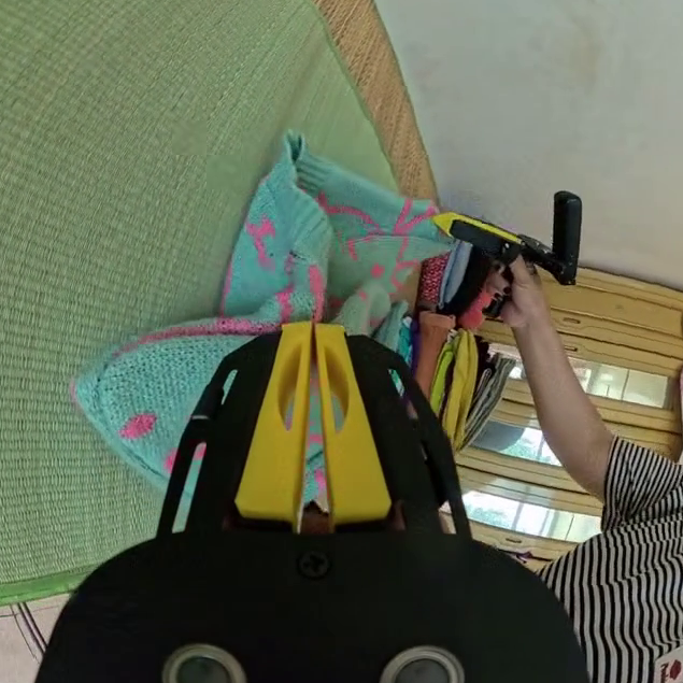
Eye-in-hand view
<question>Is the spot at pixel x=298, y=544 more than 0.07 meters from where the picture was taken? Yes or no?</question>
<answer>No.</answer>
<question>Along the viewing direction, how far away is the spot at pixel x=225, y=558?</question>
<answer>Roughly 4.6 centimeters.</answer>
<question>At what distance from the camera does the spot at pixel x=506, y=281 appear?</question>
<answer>Roughly 33.5 centimeters.</answer>
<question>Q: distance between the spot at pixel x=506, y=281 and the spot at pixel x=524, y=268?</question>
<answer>Roughly 2.7 centimeters.</answer>
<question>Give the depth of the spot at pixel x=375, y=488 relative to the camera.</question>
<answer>Roughly 6.8 centimeters.</answer>
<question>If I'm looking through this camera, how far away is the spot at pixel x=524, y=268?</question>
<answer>Roughly 32.1 centimeters.</answer>
